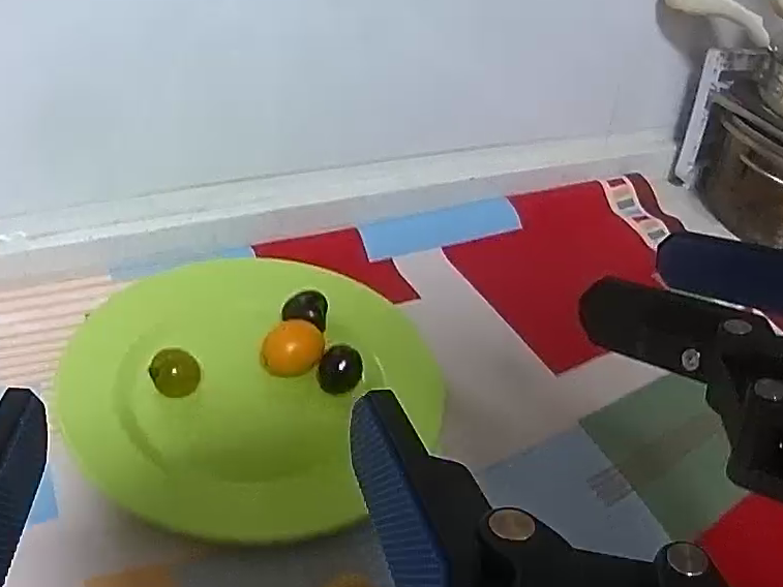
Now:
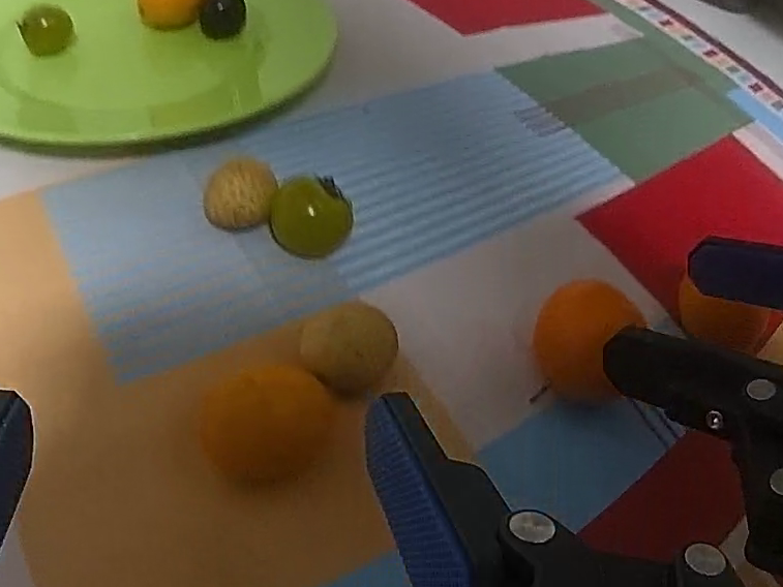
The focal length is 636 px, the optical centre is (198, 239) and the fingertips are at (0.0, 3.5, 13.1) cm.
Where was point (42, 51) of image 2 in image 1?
[171, 393]
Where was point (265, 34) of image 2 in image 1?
[377, 384]
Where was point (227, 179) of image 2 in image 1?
out of view
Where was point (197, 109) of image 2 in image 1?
[313, 496]
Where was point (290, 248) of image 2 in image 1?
out of view
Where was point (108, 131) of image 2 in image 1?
[234, 520]
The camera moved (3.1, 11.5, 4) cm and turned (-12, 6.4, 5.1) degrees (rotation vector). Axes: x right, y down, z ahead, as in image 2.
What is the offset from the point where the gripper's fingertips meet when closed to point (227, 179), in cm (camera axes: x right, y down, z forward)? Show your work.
Same point in image 1: out of view, so can't triangulate
Depth by eye ≈ 22.4 cm
Right of the camera = (x - centre x) * depth / focal length = (227 - 198) * 22.4 / 636 = 1.0 cm
Down from the camera = (y - centre y) * depth / focal length = (179 - 239) * 22.4 / 636 = -2.1 cm
From the fingertips = (right, down, depth) - fingertips = (1.0, -2.1, 22.4) - (0.0, 3.5, 13.1) = (1.0, -5.6, 9.3) cm
Between the fingers? no
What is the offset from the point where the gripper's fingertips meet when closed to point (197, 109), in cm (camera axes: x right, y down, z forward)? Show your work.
Same point in image 1: (313, 496)
Lens distortion: too large to triangulate
Depth by eye ≈ 27.1 cm
Right of the camera = (x - centre x) * depth / focal length = (197 - 198) * 27.1 / 636 = 0.0 cm
Down from the camera = (y - centre y) * depth / focal length = (109 - 239) * 27.1 / 636 = -5.5 cm
From the fingertips = (right, down, depth) - fingertips = (0.0, -5.5, 27.1) - (0.0, 3.5, 13.1) = (0.0, -9.0, 14.0) cm
Between the fingers? no
